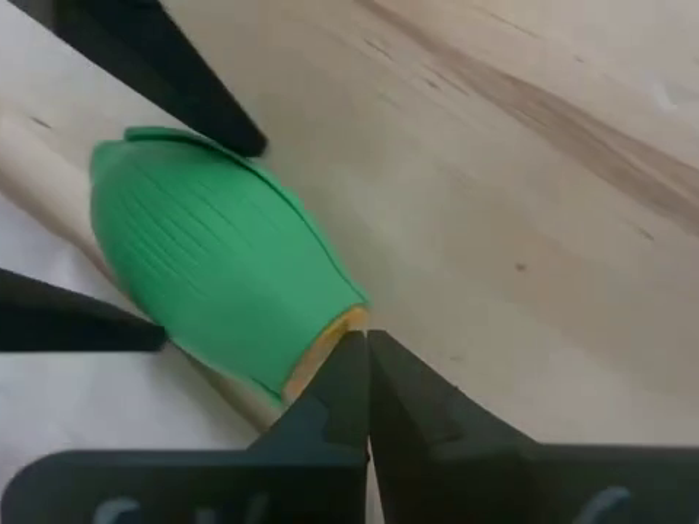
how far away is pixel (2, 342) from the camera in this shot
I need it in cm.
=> 8.9 cm
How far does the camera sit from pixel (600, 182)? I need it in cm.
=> 11.9 cm
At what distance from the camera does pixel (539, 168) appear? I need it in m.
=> 0.122 m
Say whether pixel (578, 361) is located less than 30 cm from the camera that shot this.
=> yes
